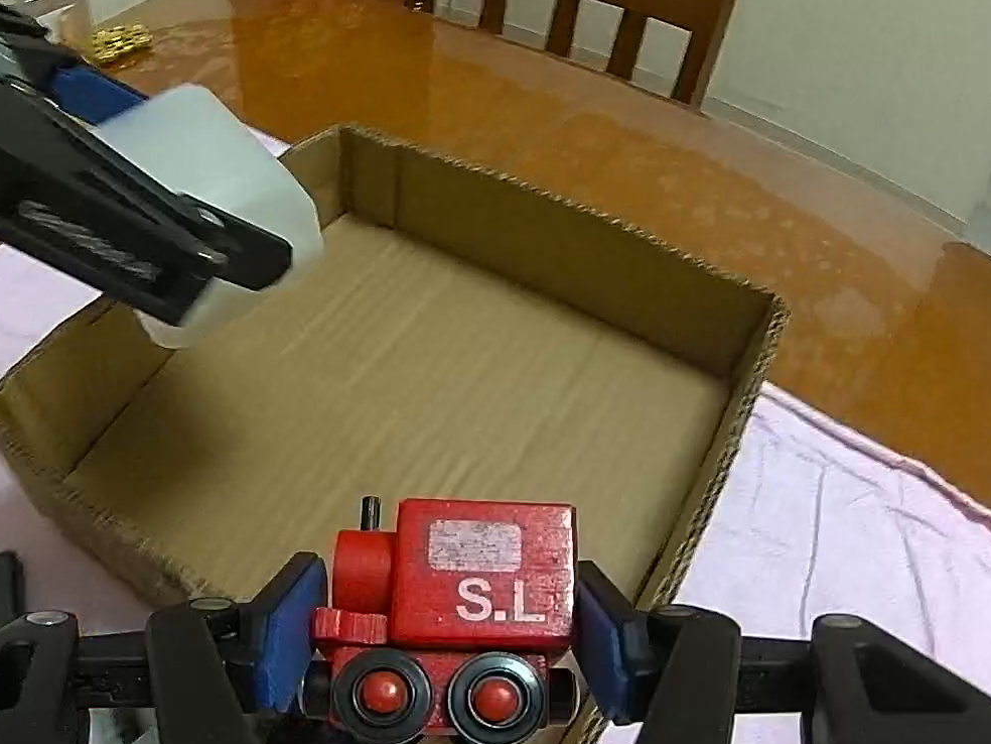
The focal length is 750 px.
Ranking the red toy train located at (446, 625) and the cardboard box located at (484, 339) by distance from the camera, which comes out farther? the cardboard box
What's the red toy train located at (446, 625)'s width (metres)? 0.045 m
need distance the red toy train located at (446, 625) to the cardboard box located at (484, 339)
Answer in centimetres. 26.4 cm
